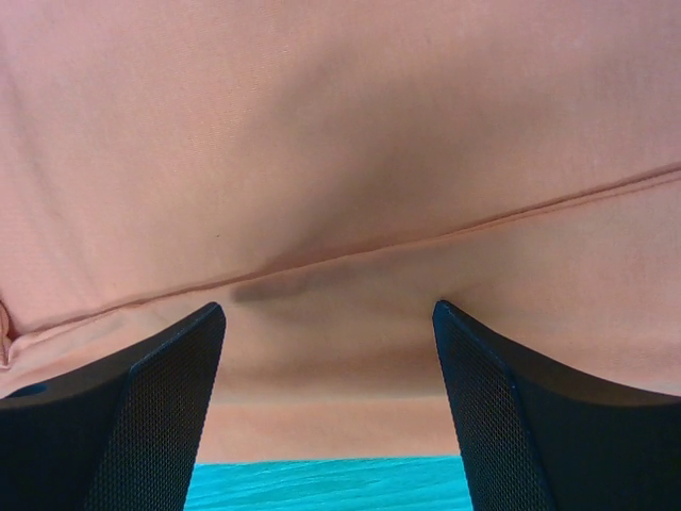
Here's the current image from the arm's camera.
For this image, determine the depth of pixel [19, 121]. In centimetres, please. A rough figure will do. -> Around 15 centimetres.
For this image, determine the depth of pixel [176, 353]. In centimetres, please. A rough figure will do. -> Around 11 centimetres.
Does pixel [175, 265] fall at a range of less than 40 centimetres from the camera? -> Yes.
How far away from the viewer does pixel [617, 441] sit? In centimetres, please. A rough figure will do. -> Around 5 centimetres.
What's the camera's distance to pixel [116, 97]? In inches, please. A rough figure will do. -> Around 5 inches.
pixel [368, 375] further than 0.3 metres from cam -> No.
